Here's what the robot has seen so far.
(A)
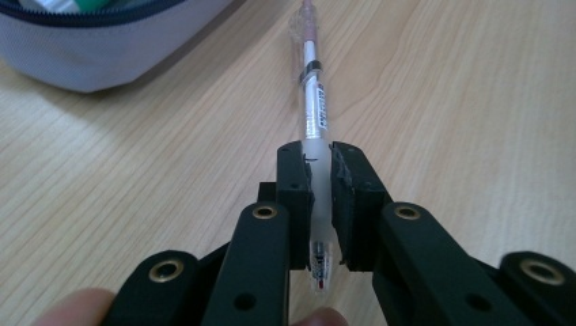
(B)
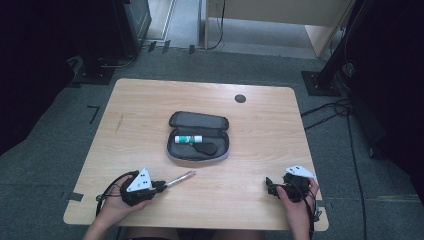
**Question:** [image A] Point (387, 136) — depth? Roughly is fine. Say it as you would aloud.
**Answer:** thirteen centimetres

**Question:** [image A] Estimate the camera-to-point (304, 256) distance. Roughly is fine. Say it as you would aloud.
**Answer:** eight centimetres

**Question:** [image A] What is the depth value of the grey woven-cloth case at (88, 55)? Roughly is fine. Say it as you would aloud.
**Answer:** twelve centimetres

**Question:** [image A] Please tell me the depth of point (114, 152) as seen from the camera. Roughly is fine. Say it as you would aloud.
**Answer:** thirteen centimetres

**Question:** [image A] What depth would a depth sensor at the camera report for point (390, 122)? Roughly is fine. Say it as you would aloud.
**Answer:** fourteen centimetres

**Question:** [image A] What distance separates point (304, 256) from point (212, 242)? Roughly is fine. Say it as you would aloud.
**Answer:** five centimetres

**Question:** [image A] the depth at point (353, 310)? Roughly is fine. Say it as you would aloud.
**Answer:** ten centimetres

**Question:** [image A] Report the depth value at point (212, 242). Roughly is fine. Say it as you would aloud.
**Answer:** eleven centimetres

